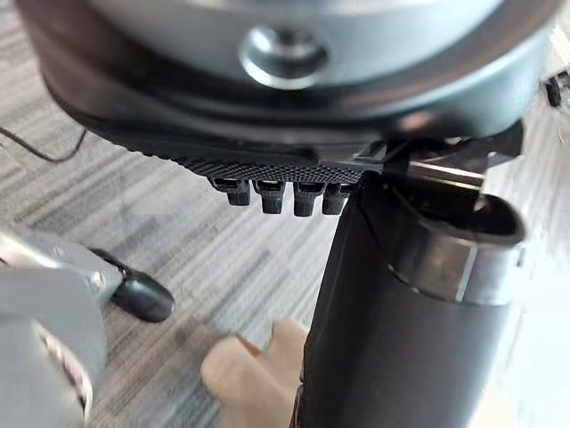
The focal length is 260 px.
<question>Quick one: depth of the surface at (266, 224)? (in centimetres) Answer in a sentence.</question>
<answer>The surface at (266, 224) has a depth from the camera of 67.1 cm.</answer>
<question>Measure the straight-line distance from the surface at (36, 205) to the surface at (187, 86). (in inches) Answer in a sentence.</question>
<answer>The estimated distance from the surface at (187, 86) to the surface at (36, 205) is 25.3 in.</answer>
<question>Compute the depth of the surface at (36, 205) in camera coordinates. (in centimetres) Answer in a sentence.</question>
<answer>From the viewpoint of this photo, the surface at (36, 205) is 49.1 cm away.</answer>
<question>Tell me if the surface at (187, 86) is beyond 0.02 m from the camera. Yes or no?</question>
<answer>Yes.</answer>
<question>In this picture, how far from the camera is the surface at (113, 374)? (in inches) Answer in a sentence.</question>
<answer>Looking through the camera, the surface at (113, 374) is about 19.7 in away.</answer>
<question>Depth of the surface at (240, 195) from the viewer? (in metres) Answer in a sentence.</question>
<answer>The z-distance from the camera to the surface at (240, 195) is 0.126 m.</answer>
